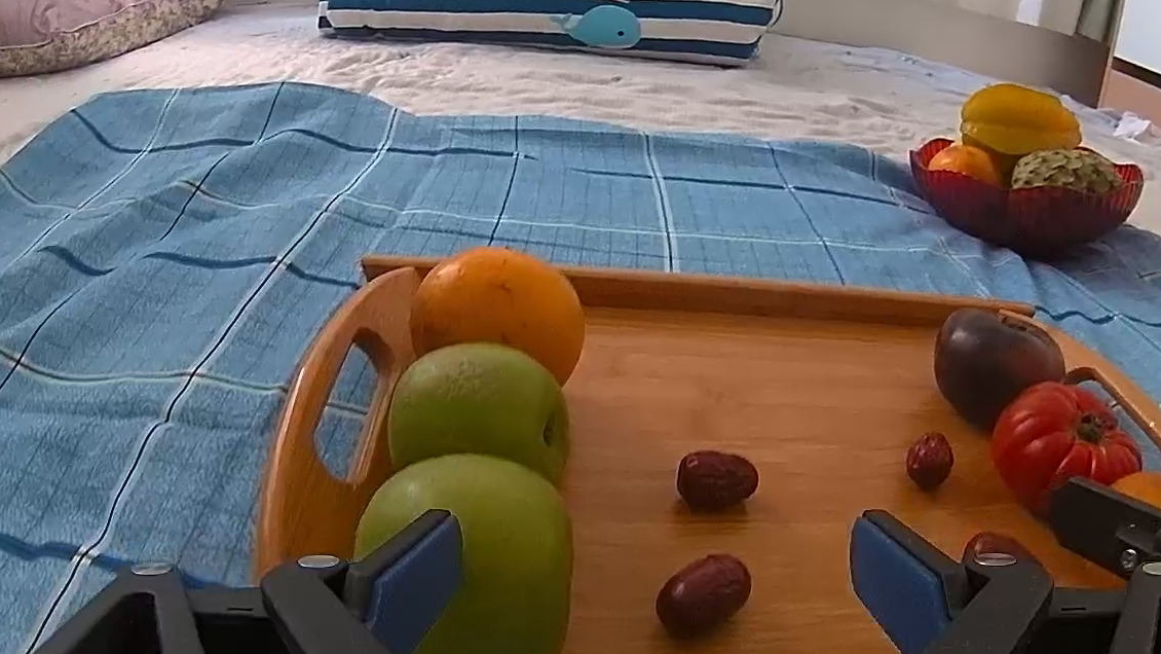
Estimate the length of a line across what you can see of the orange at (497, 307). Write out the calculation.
Actual size ≈ 6.5 cm
Endpoints: (416, 291), (585, 326)
Size in the image = √((585 − 416)² + (326 − 291)²) = 173 px
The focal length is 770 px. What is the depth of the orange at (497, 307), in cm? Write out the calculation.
Distance = focal length × actual size ÷ size in the image = 770 × 6.5 ÷ 173 = 28.9 cm
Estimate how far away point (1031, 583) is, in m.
0.089
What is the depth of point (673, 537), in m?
0.252
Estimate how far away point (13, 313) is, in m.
0.295
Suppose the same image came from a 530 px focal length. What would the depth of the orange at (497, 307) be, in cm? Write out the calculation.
Distance = focal length × actual size ÷ size in the image = 530 × 6.5 ÷ 173 = 19.9 cm
